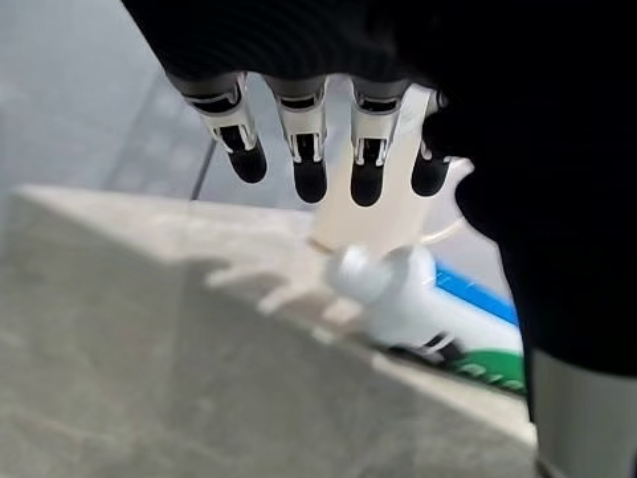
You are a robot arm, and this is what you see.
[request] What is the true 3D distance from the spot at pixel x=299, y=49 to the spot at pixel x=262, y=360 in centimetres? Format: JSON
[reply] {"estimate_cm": 12.8}
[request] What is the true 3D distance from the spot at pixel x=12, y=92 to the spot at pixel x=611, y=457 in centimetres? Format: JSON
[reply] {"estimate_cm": 92.1}
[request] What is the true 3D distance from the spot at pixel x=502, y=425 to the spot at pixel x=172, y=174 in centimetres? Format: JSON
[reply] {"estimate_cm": 63.7}
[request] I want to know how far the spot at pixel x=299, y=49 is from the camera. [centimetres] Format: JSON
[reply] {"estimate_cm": 7.9}
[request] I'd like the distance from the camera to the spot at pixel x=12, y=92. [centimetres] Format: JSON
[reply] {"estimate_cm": 74.3}
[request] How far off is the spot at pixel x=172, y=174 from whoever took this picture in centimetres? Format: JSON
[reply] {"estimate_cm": 68.5}
